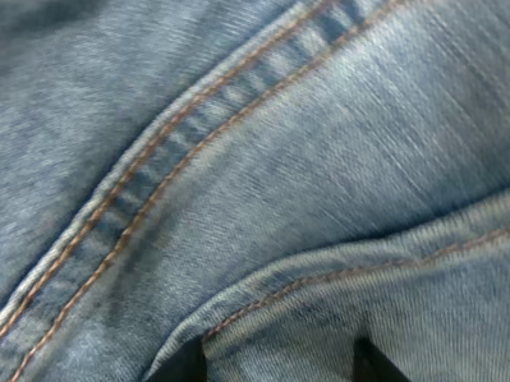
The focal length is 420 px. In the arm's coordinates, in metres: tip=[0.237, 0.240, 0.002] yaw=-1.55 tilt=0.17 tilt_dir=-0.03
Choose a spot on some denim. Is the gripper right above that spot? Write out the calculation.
Denim: at (279, 169)
Where the gripper would land: (278, 344)
Offset right in the picture ≈ 0.000 m
Offset up in the picture ≈ 0.042 m
Picture right, in the arm's axes = (cos(yaw), sin(yaw)) = (cos(-1.55), sin(-1.55)) = (0.021, -1.000)
Picture up, in the arm's axes = (-sin(yaw), cos(yaw)) = (1.000, 0.021)
Move = offset right × picture right + offset up × picture up = 0.000 × (0.021, -1.000) + 0.042 × (1.000, 0.021) = (0.042, 0.001) m
Goal = tip + move = (0.237, 0.240) + (0.042, 0.001) = (0.279, 0.241) m
Length of the move = √(0.042² + 0.001²) = 0.042 m
Lined up (within 0.02 m)? 0.042 ≥ 0.02, so no
